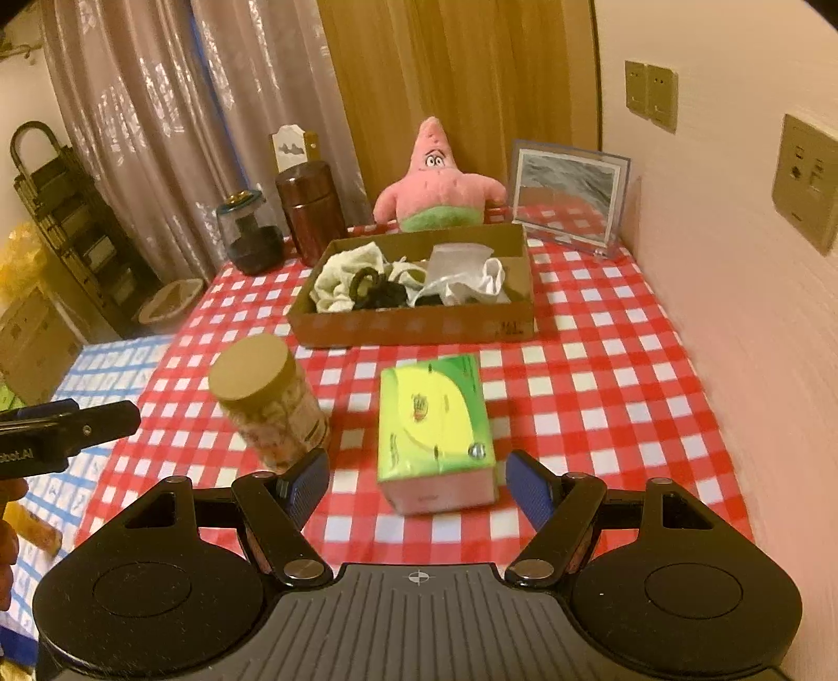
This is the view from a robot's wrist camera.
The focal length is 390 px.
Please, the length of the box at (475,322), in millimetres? About 360 millimeters
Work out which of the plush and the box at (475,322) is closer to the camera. The box
